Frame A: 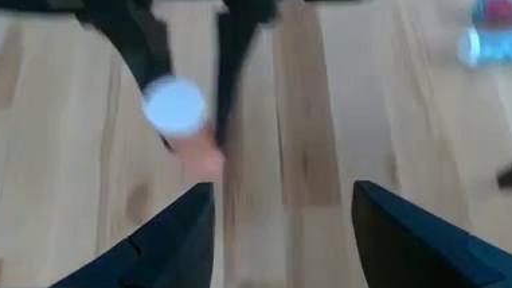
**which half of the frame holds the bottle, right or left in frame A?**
right

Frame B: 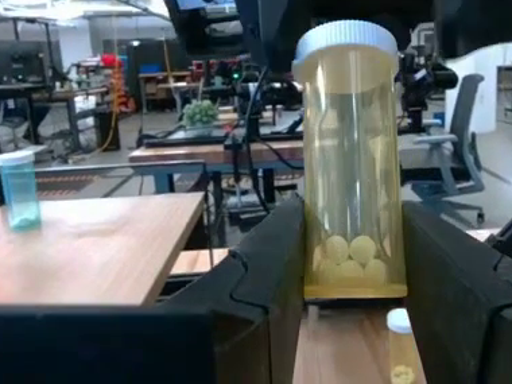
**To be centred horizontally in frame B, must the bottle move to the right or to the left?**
left

